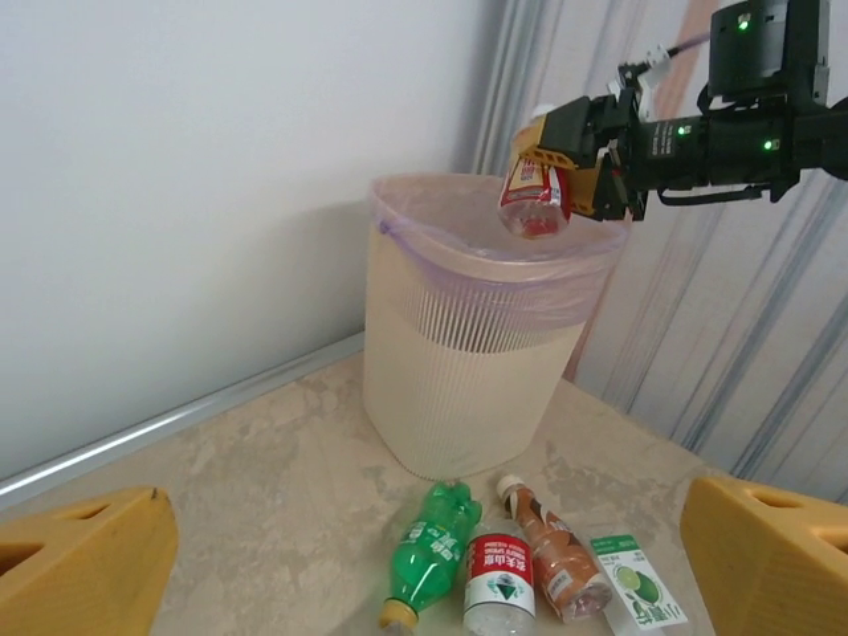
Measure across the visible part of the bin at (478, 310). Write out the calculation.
True size ≈ 23.6 cm
Edges: (367, 293), (565, 366)
Size in the image = √((565 - 367)² + (366 - 293)²) = 211 px
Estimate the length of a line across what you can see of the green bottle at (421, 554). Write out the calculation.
True size ≈ 5.5 cm
Edges: (399, 545), (456, 568)
Size in the image = √((456 - 399)² + (568 - 545)²) = 61 px
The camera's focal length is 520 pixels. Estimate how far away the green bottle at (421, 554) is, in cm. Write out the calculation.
Distance from the camera = focal length × true size / size in the image = 520 × 5.5 / 61 = 46.9 cm
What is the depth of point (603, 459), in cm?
69.4
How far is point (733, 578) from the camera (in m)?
0.079
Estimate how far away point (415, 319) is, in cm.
51.5
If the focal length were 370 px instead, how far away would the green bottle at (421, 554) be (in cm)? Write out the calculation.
Distance from the camera = focal length × true size / size in the image = 370 × 5.5 / 61 = 33.4 cm
